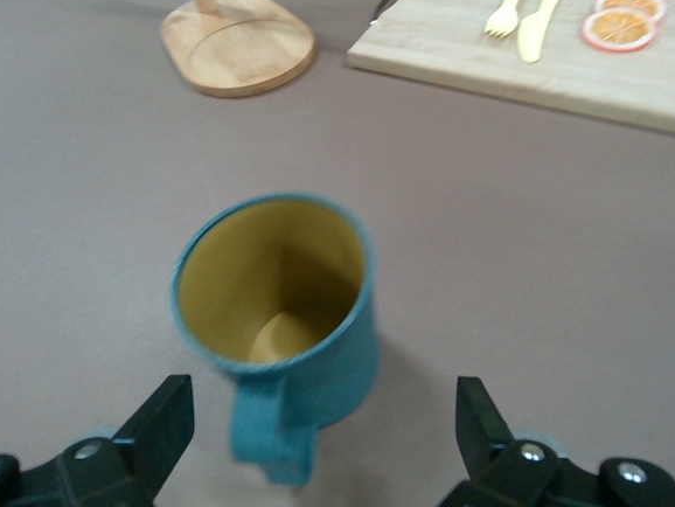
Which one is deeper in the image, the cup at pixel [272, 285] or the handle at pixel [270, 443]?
cup
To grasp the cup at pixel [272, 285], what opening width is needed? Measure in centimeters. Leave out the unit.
6.2
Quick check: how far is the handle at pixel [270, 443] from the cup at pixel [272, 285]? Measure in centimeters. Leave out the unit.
10.3
